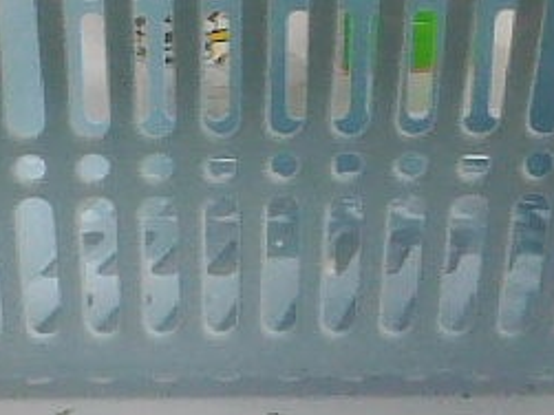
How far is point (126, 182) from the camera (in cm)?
32.8
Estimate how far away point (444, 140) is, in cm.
32.0
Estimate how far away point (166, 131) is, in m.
0.320
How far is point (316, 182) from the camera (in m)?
0.327
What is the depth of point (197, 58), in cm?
30.9
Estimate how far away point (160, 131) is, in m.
0.321
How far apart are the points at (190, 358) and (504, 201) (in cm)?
11.3
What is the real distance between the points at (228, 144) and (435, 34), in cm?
6.8
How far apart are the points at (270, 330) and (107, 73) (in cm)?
10.4
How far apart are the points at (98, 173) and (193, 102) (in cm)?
3.7
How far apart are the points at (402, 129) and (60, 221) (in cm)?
10.8
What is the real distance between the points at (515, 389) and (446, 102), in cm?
11.8
